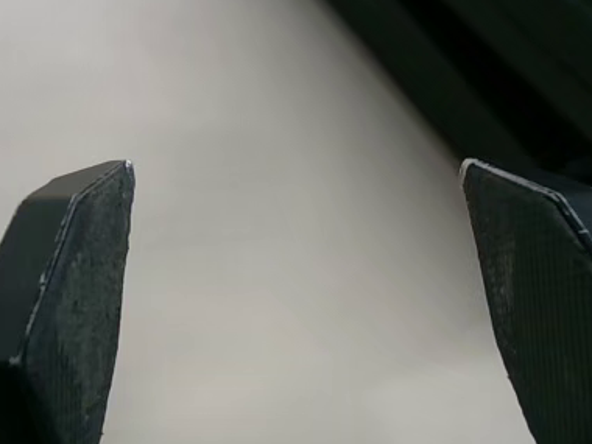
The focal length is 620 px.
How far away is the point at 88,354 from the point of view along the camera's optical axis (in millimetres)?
70

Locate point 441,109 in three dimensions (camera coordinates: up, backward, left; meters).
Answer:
(0.035, -0.192, -0.045)

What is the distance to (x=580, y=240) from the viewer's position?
68 mm

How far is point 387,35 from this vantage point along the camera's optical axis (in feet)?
0.65

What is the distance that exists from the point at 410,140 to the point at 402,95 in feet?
0.06

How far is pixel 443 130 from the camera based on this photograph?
0.19 meters

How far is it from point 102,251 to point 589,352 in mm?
58

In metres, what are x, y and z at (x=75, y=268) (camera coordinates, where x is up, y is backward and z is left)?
(-0.005, -0.068, 0.025)

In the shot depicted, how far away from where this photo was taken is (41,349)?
0.06m

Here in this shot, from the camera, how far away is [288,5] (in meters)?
0.21

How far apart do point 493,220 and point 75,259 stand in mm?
58

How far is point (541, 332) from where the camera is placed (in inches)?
2.93

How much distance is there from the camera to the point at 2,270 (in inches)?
2.45

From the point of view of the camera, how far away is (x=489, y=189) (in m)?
0.09

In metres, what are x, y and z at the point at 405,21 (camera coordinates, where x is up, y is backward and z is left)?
(0.063, -0.193, -0.034)

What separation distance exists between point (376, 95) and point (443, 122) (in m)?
0.02
